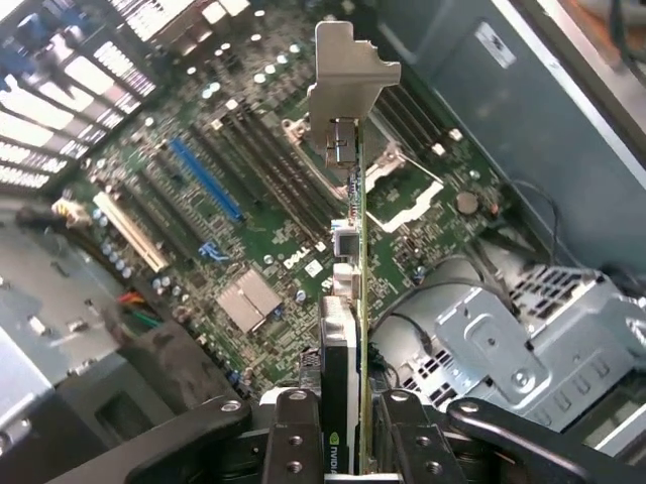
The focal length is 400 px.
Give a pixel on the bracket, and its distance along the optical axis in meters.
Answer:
[348,81], 0.122 meters

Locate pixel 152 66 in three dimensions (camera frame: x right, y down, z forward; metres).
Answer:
(-0.142, -0.152, 0.331)

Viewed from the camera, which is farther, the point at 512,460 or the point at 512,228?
the point at 512,228

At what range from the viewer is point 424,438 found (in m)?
0.085

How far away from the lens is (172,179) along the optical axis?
35.9 cm

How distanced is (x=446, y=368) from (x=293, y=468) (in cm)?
29.5

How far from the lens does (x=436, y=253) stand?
1.203ft

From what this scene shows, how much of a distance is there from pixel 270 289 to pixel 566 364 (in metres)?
0.242

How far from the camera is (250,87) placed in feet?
1.178

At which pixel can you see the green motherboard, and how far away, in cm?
(273, 262), 36.2 cm

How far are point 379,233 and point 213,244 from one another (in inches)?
5.94

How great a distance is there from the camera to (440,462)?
2.97 inches

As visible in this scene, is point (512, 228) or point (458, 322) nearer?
point (458, 322)

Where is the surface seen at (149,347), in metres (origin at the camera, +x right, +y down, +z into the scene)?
(-0.121, 0.071, 0.277)

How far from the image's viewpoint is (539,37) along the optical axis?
21.5 centimetres

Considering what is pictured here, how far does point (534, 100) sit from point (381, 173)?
0.133m

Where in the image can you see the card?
(360, 303)

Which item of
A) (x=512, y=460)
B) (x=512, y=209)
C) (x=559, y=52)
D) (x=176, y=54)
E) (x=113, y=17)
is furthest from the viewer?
(x=512, y=209)

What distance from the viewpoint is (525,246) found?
0.381 meters

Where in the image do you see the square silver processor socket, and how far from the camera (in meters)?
(399, 187), 0.364 meters

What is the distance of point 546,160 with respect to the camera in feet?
0.958
